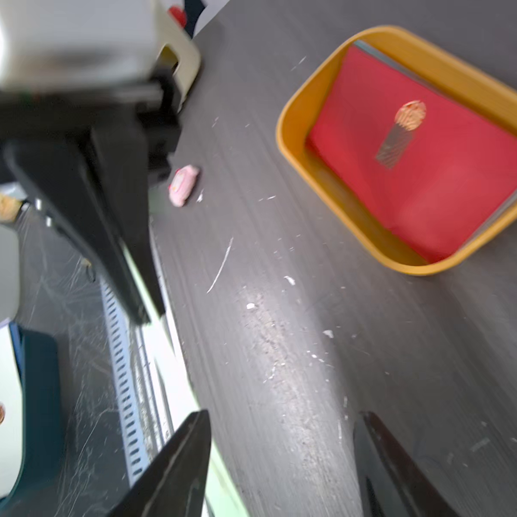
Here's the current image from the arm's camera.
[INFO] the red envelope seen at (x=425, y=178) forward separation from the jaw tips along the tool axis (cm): 20.1
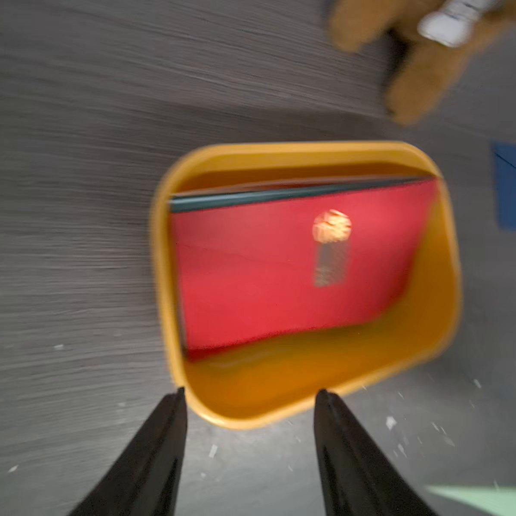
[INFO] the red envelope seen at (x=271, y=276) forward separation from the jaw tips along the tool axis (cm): 11.1
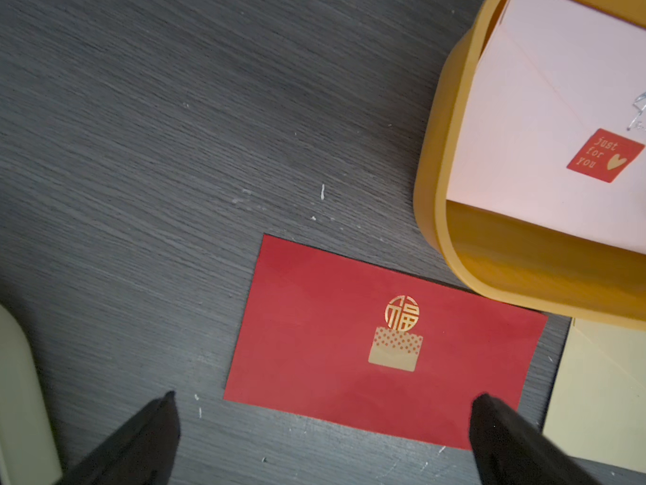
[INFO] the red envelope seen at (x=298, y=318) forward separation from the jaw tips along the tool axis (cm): 11.2
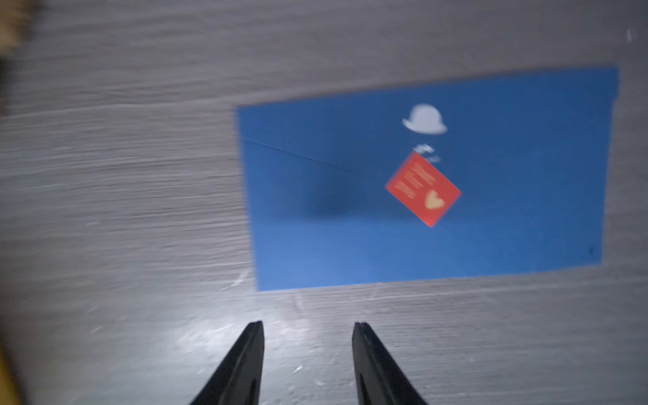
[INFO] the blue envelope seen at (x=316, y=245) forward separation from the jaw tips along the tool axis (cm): 5.6
